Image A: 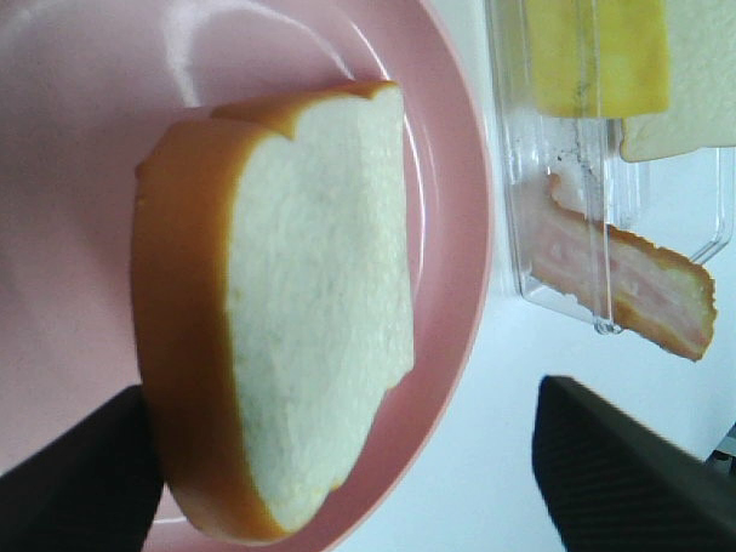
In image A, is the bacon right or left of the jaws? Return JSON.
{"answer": "right"}
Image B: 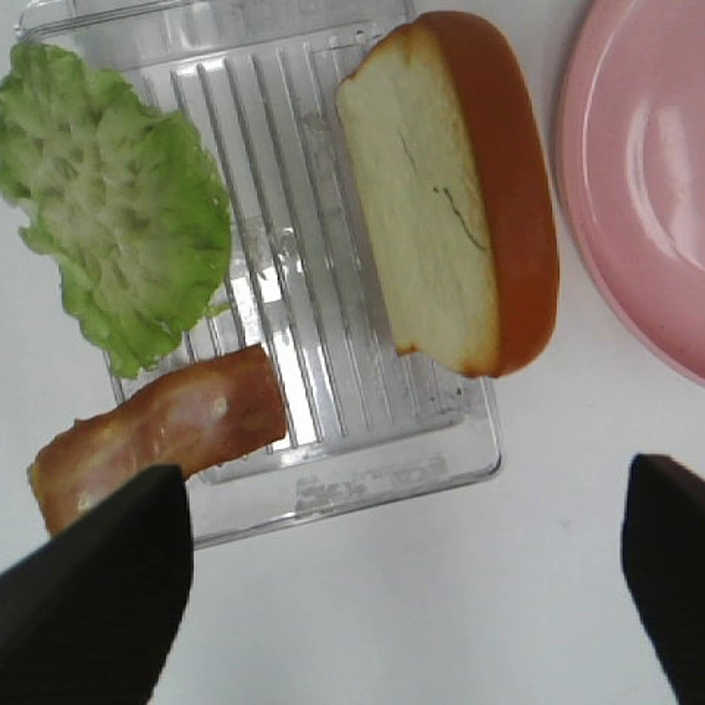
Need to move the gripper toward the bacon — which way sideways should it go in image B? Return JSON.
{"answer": "left"}
